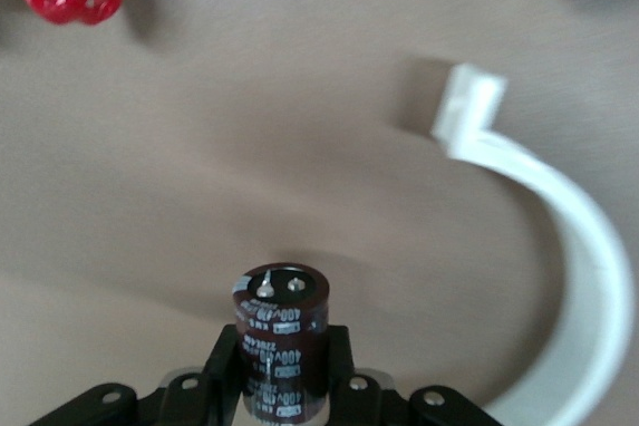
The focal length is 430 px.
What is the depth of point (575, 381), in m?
0.170
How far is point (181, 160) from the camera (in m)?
0.159
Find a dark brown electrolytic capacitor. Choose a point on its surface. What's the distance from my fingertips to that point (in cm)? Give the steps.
Where the fingertips would meet: at (284, 365), depth ≈ 16.4 cm
Dark brown electrolytic capacitor: at (281, 336), depth ≈ 13.1 cm
Ahead = object depth − fingertip depth = 13.1 − 16.4 = -3.3 cm
Right of the fingertips ≈ 0.1 cm
Down from the fingertips ≈ -2.2 cm
Distance = √(ahead² + right² + down²) = √((-3.3)² + 0.1² + (-2.2)²) = 4.0 cm
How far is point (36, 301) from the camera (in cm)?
18.3
